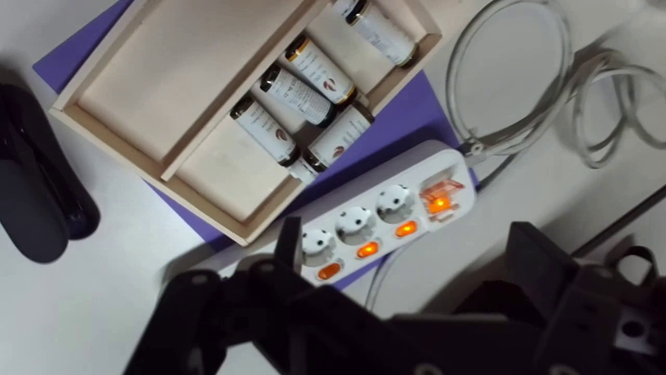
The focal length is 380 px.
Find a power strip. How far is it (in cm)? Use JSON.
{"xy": [412, 196], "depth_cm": 35.5}
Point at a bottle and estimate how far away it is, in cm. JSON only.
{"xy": [285, 87], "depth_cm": 30.3}
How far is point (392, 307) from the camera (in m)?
0.445
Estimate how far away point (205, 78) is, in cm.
30.8
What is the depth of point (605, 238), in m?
0.483
